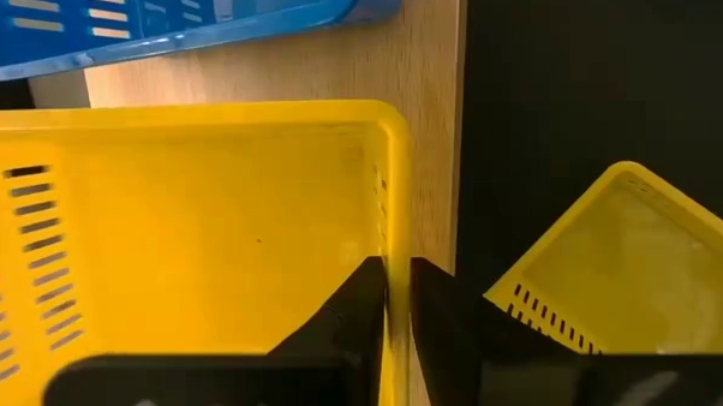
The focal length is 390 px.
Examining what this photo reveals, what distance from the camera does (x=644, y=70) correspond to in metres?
0.218

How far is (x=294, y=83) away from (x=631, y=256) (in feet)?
0.751

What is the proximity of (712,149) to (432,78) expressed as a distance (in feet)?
0.617

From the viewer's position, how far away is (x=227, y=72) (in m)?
0.171

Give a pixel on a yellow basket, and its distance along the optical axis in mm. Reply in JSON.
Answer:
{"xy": [190, 238], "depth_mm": 168}

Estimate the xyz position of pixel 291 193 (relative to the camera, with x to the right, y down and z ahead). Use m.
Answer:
(-0.029, -0.004, 0.160)

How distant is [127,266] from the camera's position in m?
0.171

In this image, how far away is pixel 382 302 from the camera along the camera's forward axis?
83mm

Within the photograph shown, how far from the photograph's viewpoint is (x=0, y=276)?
0.147 metres

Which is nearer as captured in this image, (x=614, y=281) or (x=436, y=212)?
(x=436, y=212)

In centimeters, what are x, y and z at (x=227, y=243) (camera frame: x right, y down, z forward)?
(-5.8, 1.7, 16.8)

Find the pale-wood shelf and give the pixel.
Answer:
(419,141)

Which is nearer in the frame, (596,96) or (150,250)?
(150,250)

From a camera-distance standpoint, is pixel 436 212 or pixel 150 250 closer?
pixel 436 212

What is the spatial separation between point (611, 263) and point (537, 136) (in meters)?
0.095

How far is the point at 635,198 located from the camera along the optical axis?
23.2 centimetres

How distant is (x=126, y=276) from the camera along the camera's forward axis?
17.3 centimetres

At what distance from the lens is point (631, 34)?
0.711 feet

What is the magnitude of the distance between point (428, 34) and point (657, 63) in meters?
0.168
